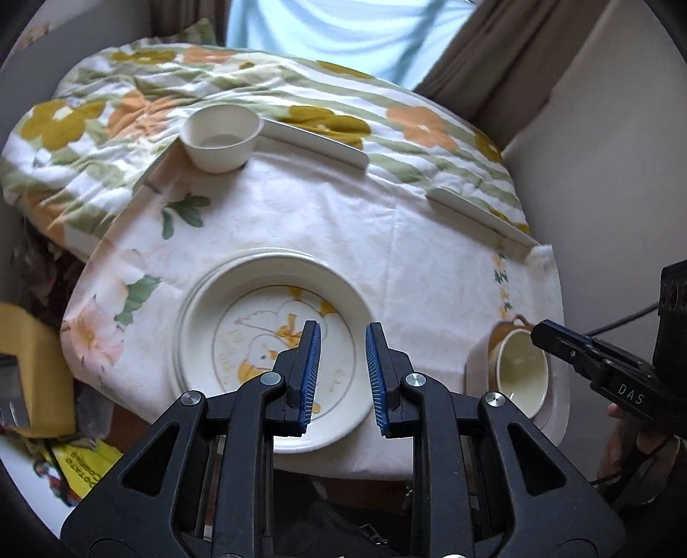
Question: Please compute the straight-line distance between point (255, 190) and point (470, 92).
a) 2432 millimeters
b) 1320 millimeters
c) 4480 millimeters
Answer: b

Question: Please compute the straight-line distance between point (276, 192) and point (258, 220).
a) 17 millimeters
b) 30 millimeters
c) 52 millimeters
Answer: c

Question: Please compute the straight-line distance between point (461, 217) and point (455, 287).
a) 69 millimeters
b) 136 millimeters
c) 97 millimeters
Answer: b

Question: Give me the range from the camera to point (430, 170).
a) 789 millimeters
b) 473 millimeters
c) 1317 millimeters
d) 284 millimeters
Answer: a

